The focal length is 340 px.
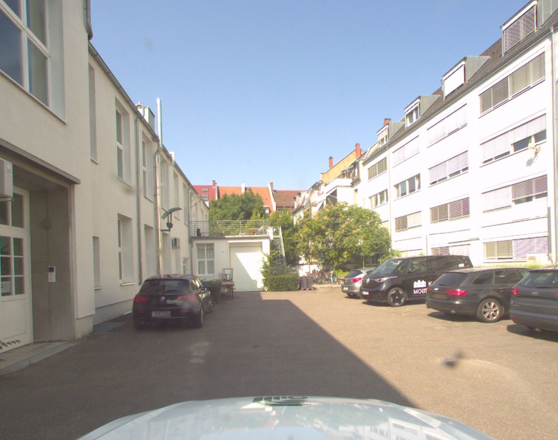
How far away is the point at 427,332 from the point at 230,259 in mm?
18771

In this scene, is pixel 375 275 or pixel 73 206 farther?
pixel 375 275

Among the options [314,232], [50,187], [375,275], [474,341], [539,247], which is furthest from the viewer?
[314,232]

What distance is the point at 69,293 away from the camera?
713 cm

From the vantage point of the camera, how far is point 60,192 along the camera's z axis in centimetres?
739

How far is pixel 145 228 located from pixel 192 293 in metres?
7.98

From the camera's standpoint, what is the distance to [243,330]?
27.7 feet

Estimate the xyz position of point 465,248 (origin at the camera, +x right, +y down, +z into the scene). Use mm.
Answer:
(12583, 1995, 22733)

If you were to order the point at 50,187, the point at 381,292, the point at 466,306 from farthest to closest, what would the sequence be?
the point at 381,292
the point at 466,306
the point at 50,187

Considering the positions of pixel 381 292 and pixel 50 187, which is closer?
pixel 50 187

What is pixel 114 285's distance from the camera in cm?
1068

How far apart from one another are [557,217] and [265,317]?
15.7 metres

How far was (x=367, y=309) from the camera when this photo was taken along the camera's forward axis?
11652mm

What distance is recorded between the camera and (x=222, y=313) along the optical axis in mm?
11278

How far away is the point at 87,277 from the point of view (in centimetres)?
778

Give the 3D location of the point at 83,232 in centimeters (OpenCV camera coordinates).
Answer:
(-453, 30, 781)

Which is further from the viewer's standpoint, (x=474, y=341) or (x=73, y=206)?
(x=73, y=206)

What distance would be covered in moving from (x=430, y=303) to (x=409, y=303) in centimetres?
435

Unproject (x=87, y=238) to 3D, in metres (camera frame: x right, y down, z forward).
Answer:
(-4.55, 0.47, 7.98)

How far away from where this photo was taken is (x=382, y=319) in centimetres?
959

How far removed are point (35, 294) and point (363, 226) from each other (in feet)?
88.8

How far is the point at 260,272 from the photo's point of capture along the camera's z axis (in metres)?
24.5

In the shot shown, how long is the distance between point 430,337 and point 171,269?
14.4 m
